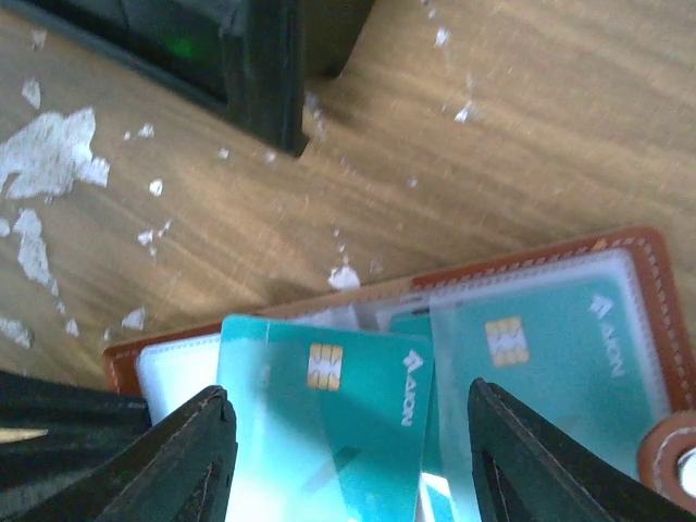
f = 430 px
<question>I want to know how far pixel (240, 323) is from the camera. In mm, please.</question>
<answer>108 mm.</answer>
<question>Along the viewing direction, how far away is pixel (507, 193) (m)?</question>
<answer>0.109 m.</answer>
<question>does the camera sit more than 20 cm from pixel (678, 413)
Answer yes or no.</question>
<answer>No.</answer>
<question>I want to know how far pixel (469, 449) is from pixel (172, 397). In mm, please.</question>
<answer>84 mm.</answer>
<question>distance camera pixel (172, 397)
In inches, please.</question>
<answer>4.9 in.</answer>
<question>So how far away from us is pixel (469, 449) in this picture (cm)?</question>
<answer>10.3 cm.</answer>
